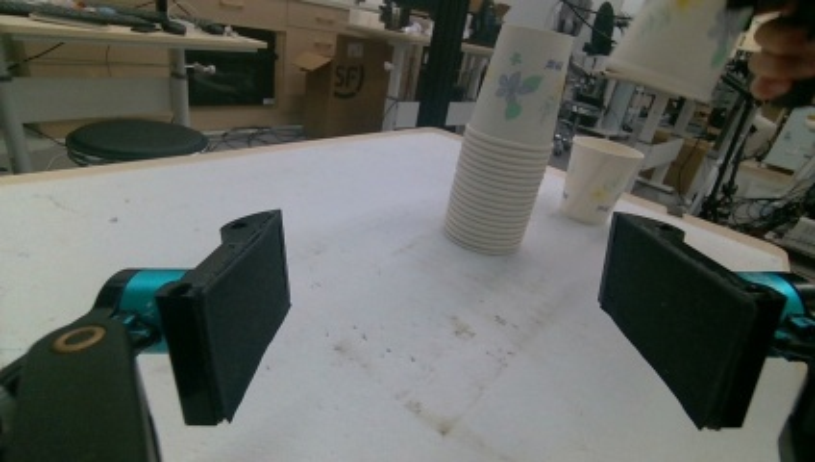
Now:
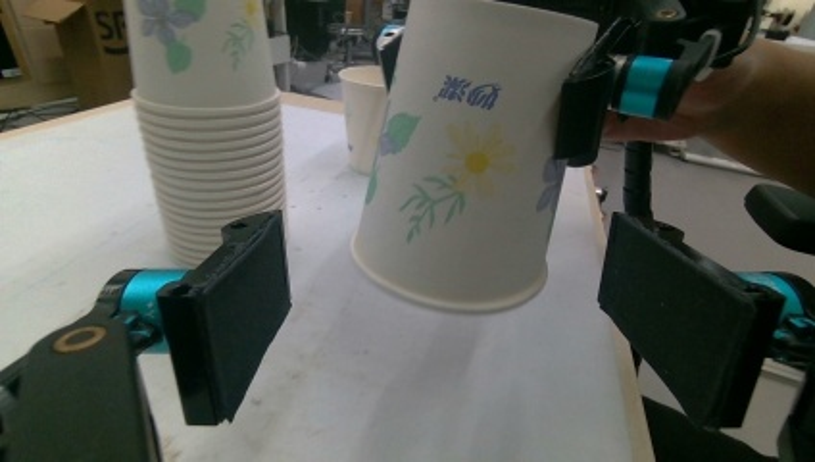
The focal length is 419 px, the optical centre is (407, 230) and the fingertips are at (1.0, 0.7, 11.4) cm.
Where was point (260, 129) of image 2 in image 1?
[538, 163]
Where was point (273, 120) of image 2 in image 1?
[546, 160]
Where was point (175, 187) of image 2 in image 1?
[475, 187]
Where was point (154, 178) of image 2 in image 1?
[460, 179]
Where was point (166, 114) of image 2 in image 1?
[491, 142]
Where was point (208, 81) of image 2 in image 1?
[524, 127]
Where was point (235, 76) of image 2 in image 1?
[539, 127]
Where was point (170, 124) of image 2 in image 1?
[490, 148]
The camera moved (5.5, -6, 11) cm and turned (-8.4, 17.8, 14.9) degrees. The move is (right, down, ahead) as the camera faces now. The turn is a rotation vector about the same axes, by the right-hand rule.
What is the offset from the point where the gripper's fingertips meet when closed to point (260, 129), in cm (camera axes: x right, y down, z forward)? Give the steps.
Same point in image 1: (538, 163)
Lens distortion: small
With the camera's turn undone = (538, 163) rotated by (8.4, -17.8, -14.9) degrees = (378, 87)
Shift in x = 378 − 260 = 118 px
Pixels from centre = 378 − 407 = -29 px
Depth = (focal length × move right − pixels from centre × move ahead) ÷ shift = (419 × 5.5 − (-29) × 11) ÷ 118 = (2304.5 − (-319)) ÷ 118 = 2623.5 ÷ 118 = 22.2 cm
Right of the camera = (x − centre x) × depth ÷ focal length = (260 − 407) × 22.2 ÷ 419 = -7.8 cm
Down from the camera = (y − centre y) × depth ÷ focal length = (129 − 230) × 22.2 ÷ 419 = -5.4 cm
Offset = (right, down, depth) − fingertips = (-7.8, -5.4, 22.2) − (1.0, 0.7, 11.4) = (-8.8, -6.1, 10.8) cm
Is that point where the fingertips would close? no
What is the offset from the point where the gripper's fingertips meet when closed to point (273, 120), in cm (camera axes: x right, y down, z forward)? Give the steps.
Same point in image 1: (546, 160)
Lens distortion: small
With the camera's turn undone = (546, 160) rotated by (8.4, -17.8, -14.9) degrees = (385, 83)
Shift in x = 385 − 273 = 112 px
Pixels from centre = 385 − 407 = -22 px
Depth = (focal length × move right − pixels from centre × move ahead) ÷ shift = (419 × 5.5 − (-22) × 11) ÷ 112 = (2304.5 − (-242)) ÷ 112 = 2546.5 ÷ 112 = 22.7 cm
Right of the camera = (x − centre x) × depth ÷ focal length = (273 − 407) × 22.7 ÷ 419 = -7.3 cm
Down from the camera = (y − centre y) × depth ÷ focal length = (120 − 230) × 22.7 ÷ 419 = -6.0 cm
Offset = (right, down, depth) − fingertips = (-7.3, -6.0, 22.7) − (1.0, 0.7, 11.4) = (-8.3, -6.7, 11.3) cm
Is that point where the fingertips would close? no
